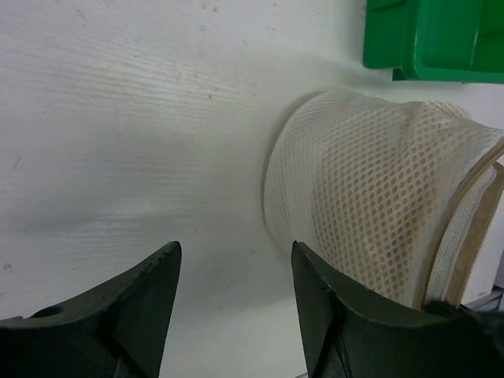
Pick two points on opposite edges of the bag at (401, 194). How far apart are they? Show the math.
Actual span: about 15.2 cm
Endpoints: (274, 145), (487, 227)
Apparent span = sqrt((487 - 274)^2 + (227 - 145)^2) = 228 px
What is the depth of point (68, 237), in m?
0.19
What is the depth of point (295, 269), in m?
0.13
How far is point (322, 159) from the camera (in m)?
0.21
